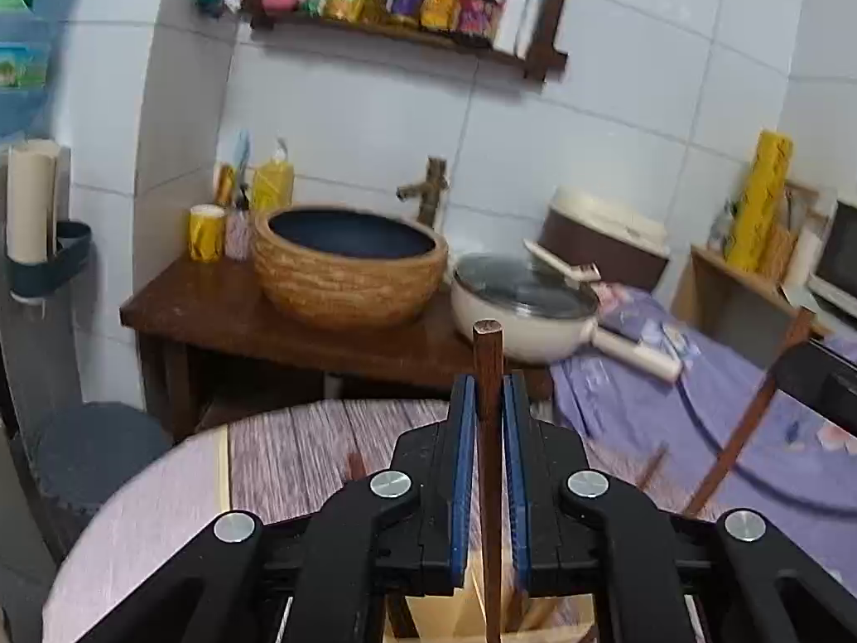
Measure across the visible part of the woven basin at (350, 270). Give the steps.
Actual size ≈ 36.1 cm
Edges: (248, 259), (442, 280)
Size in the image = sqrt((442 - 248)^2 + (280 - 259)^2) = 195 px
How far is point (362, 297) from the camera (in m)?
0.82
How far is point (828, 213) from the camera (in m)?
1.01
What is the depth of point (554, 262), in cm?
95.1
